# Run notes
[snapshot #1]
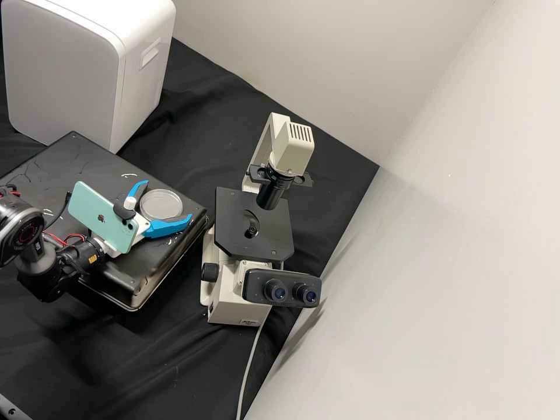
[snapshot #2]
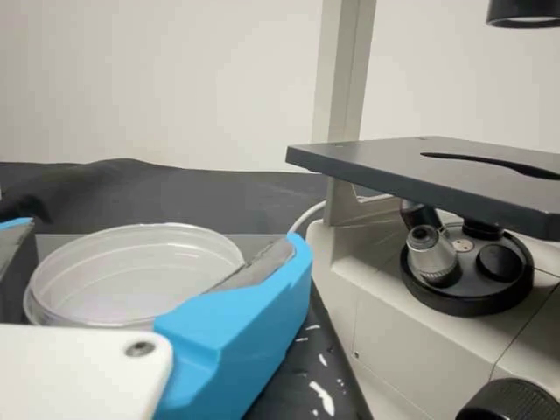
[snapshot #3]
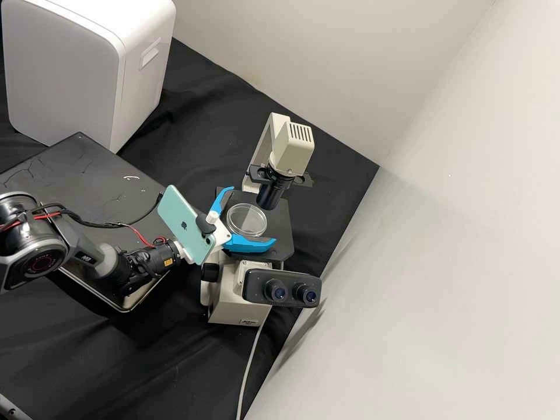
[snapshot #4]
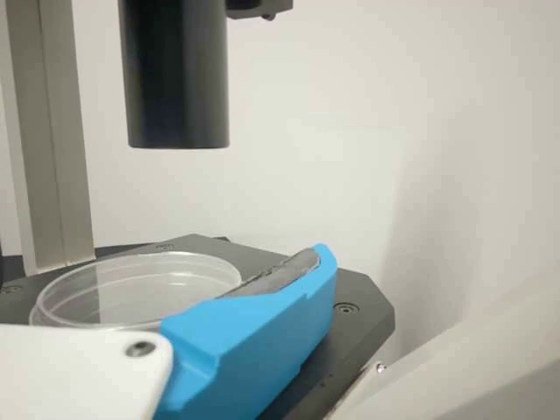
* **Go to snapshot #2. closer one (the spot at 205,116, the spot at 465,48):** the spot at 465,48
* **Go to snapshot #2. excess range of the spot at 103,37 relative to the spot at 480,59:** 207 mm
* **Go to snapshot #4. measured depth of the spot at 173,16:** 146 mm
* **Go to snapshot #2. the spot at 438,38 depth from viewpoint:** 790 mm
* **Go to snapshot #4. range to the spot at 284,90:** 426 mm
